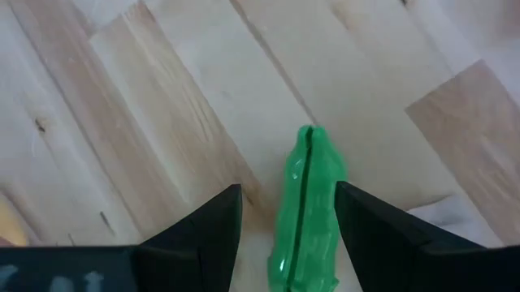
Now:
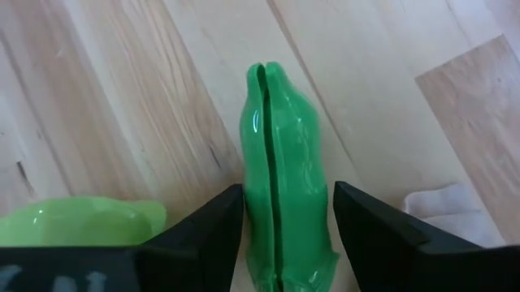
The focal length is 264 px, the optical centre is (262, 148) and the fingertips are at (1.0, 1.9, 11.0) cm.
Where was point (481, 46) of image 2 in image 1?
[461, 73]
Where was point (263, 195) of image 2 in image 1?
[291, 227]
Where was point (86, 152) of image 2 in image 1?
[148, 201]
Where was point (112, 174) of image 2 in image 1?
[170, 217]
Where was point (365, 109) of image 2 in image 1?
[363, 140]
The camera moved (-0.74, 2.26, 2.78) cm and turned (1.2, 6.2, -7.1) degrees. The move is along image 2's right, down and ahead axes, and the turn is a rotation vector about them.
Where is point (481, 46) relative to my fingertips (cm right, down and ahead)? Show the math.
In image 1: (461, 73)
Lens distortion: small
Corrected for the turn = (461, 73) rotated by (-1.2, -6.2, 7.1) degrees = (425, 106)
Disparity in y = 106 - 46 = 60 px
Pixels from centre = 106 - 148 = -42 px
Depth = (focal length * move down - pixels from centre * move ahead) / disparity = (264 * 2.26 - (-42) * 2.78) / 60 = (596.64 - (-116.76)) / 60 = 713.4 / 60 = 11.9 cm
Right of the camera: about 10.0 cm
Down from the camera: about -4.7 cm
From the fingertips = (right, down, depth) - fingertips = (10.0, -4.7, 11.9) - (1.0, 1.9, 11.0) = (9.0, -6.6, 0.9) cm
Is that point where the fingertips would close? no
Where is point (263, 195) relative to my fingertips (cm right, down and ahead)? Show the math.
In image 1: (291, 227)
Lens distortion: small
Corrected for the turn = (291, 227) rotated by (-1.2, -6.2, 7.1) degrees = (252, 234)
Disparity in y = 234 - 195 = 39 px
Pixels from centre = 234 - 148 = 86 px
Depth = (focal length * move down - pixels from centre * move ahead) / disparity = (264 * 2.26 - 86 * 2.78) / 39 = (596.64 - 239.08) / 39 = 357.56 / 39 = 9.2 cm
Right of the camera = (x - centre x) * depth / focal length = (263 - 262) * 9.2 / 264 = 0.0 cm
Down from the camera = (y - centre y) * depth / focal length = (195 - 148) * 9.2 / 264 = 1.6 cm
From the fingertips = (right, down, depth) - fingertips = (0.0, 1.6, 9.2) - (1.0, 1.9, 11.0) = (-1.0, -0.3, -1.8) cm
Is that point where the fingertips would close? yes
